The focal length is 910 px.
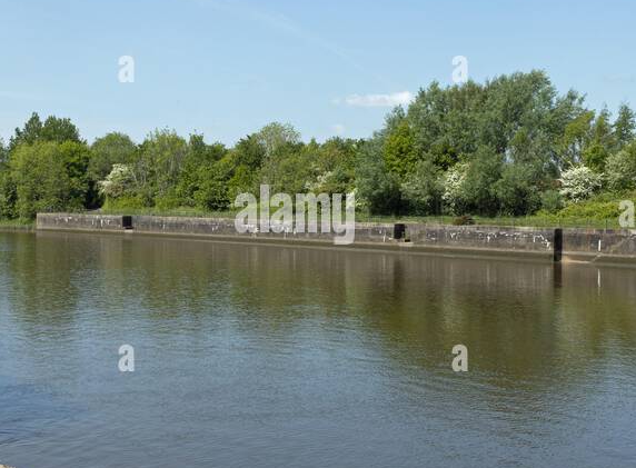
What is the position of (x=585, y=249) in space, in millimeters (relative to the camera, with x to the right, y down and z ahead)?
(19070, 1158, 65395)

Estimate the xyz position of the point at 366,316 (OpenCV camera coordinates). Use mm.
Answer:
(1910, 3289, 36059)

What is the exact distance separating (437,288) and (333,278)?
708cm

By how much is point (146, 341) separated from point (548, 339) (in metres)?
13.4

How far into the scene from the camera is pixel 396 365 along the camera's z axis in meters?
25.4

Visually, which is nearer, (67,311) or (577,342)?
(577,342)

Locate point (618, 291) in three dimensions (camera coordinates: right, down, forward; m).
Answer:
(15.53, 3.02, 47.31)

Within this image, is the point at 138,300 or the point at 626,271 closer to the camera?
the point at 138,300

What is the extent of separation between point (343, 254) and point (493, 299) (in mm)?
31891

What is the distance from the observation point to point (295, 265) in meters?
63.0

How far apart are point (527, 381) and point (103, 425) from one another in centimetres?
1105

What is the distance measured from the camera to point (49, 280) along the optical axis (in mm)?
49229

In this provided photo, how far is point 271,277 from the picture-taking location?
53076mm

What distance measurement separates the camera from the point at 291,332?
1232 inches

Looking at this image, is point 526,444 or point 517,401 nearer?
point 526,444

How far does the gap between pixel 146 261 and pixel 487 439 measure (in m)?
49.8

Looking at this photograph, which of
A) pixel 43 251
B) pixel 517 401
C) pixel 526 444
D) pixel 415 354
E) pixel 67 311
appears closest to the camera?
pixel 526 444

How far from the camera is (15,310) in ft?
119

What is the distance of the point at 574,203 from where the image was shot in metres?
80.3

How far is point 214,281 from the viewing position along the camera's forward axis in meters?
49.8

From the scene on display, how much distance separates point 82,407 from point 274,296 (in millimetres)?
23268

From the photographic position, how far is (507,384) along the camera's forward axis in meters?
23.1

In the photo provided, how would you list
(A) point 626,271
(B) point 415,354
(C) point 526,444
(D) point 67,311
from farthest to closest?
1. (A) point 626,271
2. (D) point 67,311
3. (B) point 415,354
4. (C) point 526,444
